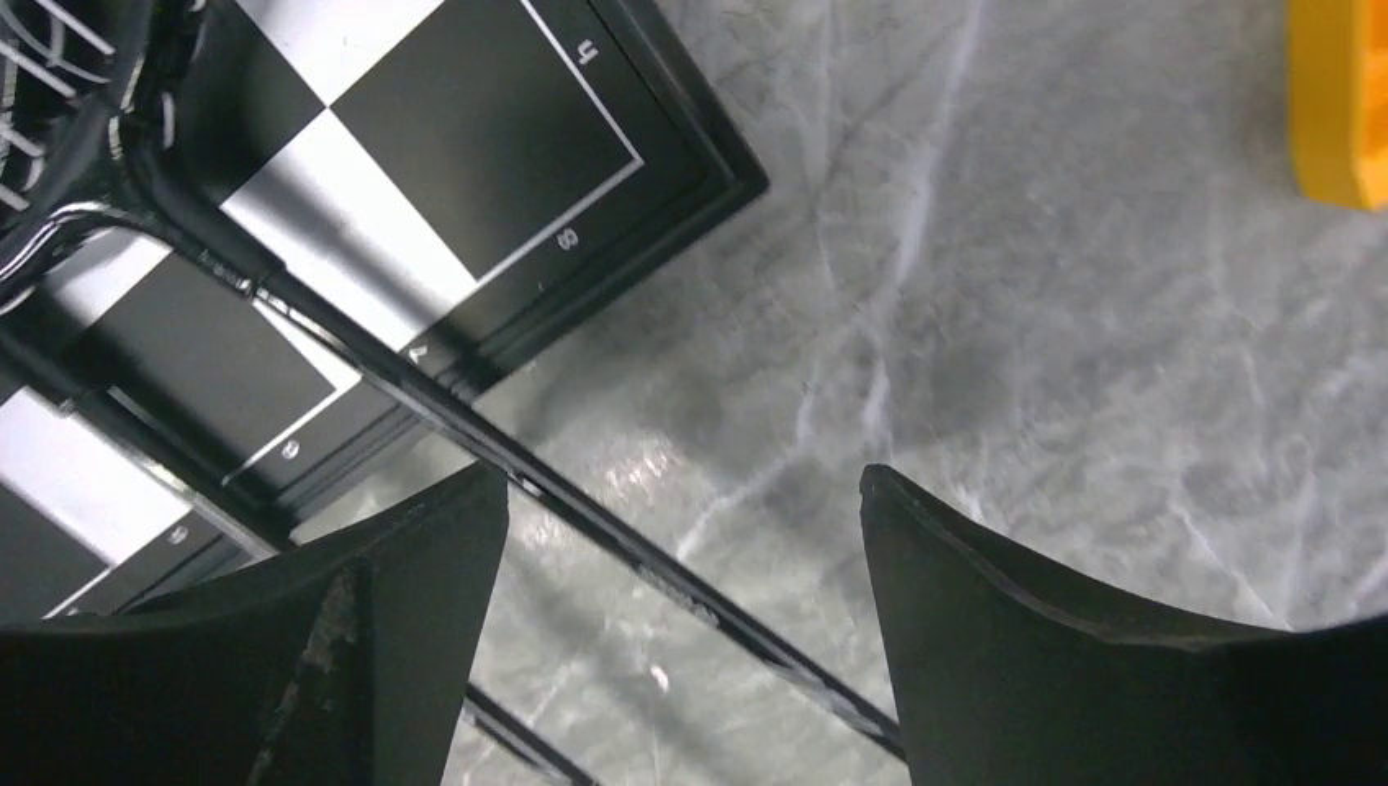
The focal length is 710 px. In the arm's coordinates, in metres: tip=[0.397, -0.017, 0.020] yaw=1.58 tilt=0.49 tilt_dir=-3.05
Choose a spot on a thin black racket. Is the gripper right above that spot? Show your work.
Thin black racket: at (94, 180)
Going straight down, the gripper lands at: (683, 453)
Gap right in the picture ~ -0.089 m
Gap up in the picture ~ 0.063 m
Picture right, in the arm's axes = (cos(yaw), sin(yaw)) = (cos(1.58), sin(1.58)) = (-0.009, 1.000)
Picture up, in the arm's axes = (-sin(yaw), cos(yaw)) = (-1.000, -0.009)
Move = gap right * picture right + gap up * picture up = -0.089 * (-0.009, 1.000) + 0.063 * (-1.000, -0.009) = (-0.062, -0.090) m
Goal = tip + move = (0.397, -0.017) + (-0.062, -0.090) = (0.335, -0.107) m
Length of the move = sqrt((-0.062)**2 + (-0.090)**2) = 0.109 m
Lined up (within 0.02 m)? 0.109 >= 0.02, so no
